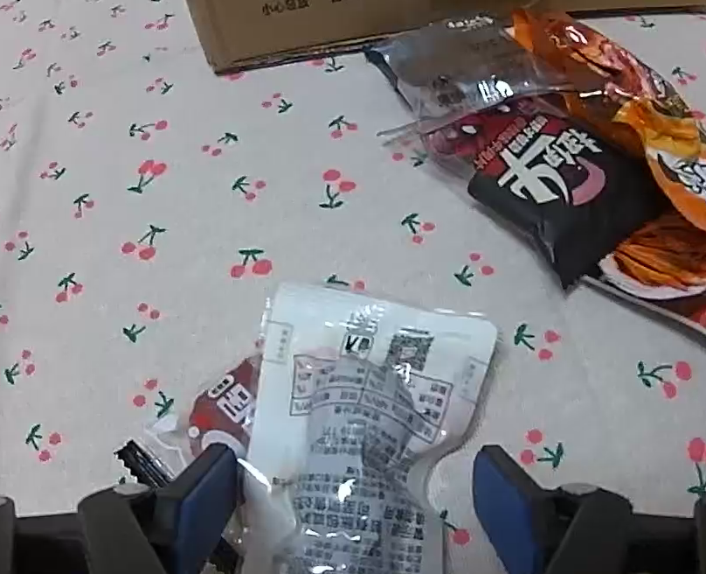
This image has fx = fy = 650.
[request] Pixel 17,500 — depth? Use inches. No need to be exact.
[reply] 7 in
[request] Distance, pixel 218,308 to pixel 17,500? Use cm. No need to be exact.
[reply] 9 cm
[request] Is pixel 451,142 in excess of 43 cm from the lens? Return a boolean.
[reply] false
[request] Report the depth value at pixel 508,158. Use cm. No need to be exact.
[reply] 20 cm
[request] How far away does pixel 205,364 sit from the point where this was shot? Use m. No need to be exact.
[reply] 0.19 m
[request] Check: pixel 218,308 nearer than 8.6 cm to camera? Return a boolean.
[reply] false
